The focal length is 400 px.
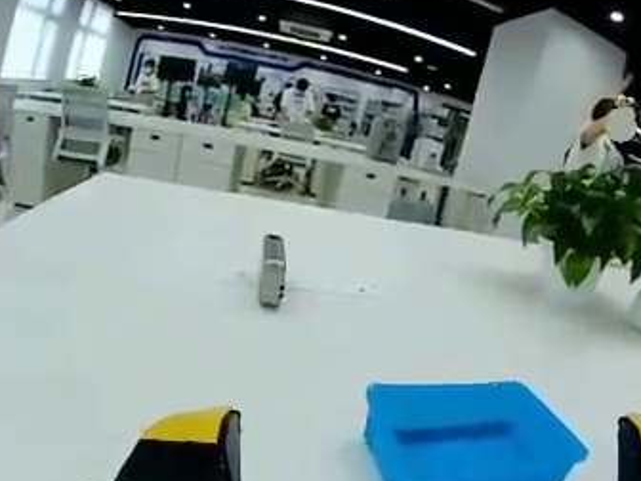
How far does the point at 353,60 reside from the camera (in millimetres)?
5113

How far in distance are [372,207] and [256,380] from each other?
2528mm

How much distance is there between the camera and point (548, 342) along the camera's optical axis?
56.0 cm

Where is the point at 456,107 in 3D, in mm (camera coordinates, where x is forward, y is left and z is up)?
(5230, -1867, 1889)

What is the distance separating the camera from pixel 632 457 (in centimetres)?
7.1

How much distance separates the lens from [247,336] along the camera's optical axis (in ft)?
1.54

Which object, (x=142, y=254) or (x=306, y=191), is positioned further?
(x=306, y=191)

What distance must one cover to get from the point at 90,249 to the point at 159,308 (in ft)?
0.71

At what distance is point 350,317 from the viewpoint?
1.845 feet

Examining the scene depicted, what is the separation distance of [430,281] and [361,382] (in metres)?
0.39

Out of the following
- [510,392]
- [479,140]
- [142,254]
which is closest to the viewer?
[510,392]

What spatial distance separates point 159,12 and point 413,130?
4.31 m

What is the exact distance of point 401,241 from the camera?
1.01 m

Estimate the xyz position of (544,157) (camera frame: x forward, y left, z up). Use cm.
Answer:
(276.9, -174.4, 66.2)

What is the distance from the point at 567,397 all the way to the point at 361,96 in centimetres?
536.0

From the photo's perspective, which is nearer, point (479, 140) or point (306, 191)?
point (479, 140)

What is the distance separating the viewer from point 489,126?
322.4 cm

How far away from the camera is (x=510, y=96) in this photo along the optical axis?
2.96 m

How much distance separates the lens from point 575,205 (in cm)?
66.3

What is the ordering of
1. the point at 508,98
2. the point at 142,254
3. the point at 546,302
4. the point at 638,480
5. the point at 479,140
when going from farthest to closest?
1. the point at 479,140
2. the point at 508,98
3. the point at 546,302
4. the point at 142,254
5. the point at 638,480

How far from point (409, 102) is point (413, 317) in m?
5.17

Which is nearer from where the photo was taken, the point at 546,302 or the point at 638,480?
the point at 638,480

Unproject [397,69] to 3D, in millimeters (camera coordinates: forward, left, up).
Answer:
(5144, -977, 2360)
